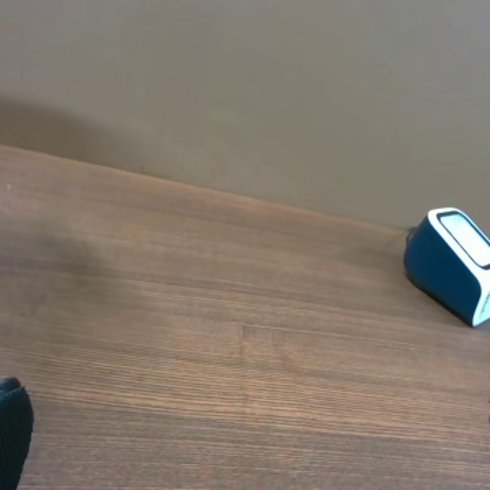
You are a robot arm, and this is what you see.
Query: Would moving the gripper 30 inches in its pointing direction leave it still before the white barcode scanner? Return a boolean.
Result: False
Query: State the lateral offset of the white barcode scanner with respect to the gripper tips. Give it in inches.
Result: Right by 8.4 inches.
